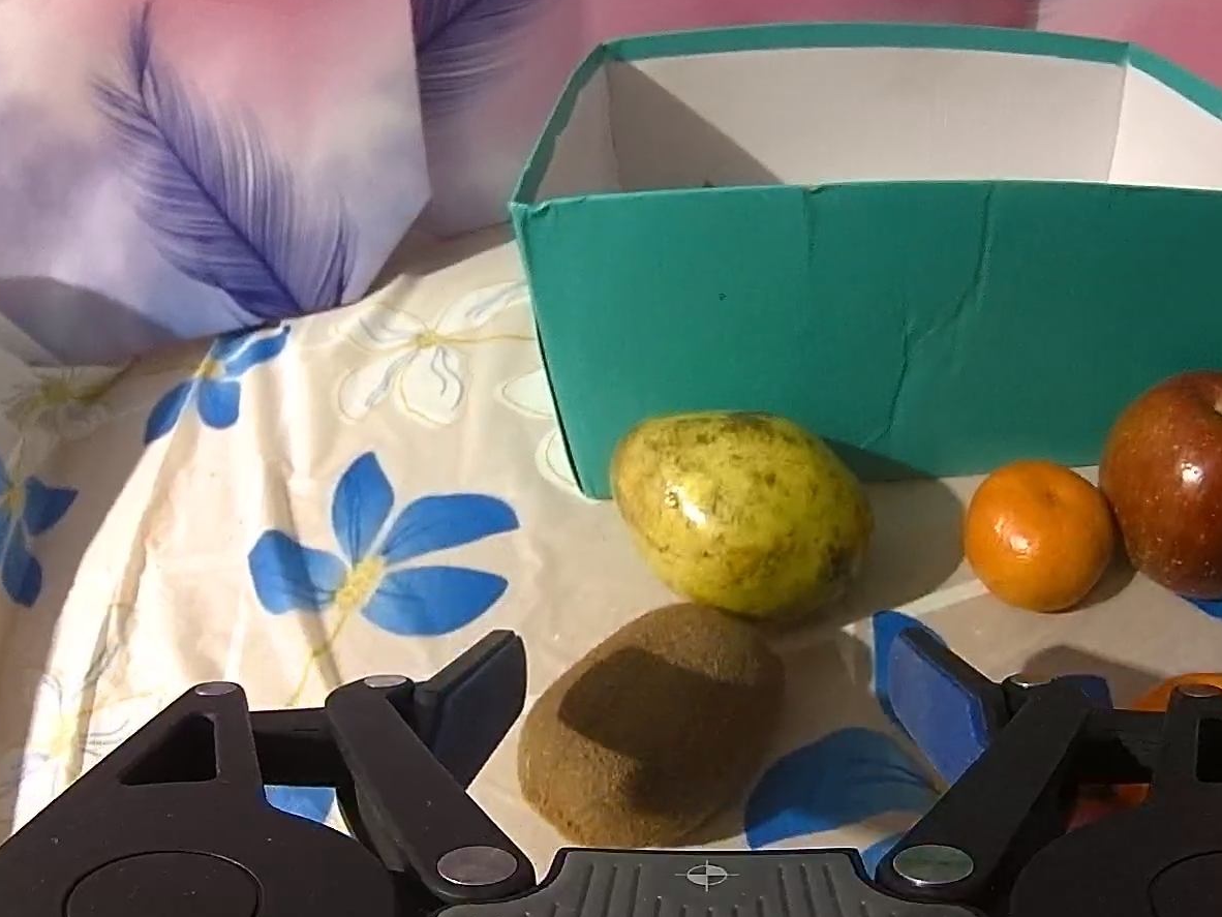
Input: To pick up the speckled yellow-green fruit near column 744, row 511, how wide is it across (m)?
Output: 0.064 m
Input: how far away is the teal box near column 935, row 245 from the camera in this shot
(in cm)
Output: 19.2 cm
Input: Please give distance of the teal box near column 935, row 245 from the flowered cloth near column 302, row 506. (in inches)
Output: 9.4 in
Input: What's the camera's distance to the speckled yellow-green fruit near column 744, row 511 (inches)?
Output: 7.1 in
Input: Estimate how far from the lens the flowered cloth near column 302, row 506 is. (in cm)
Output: 26.8 cm
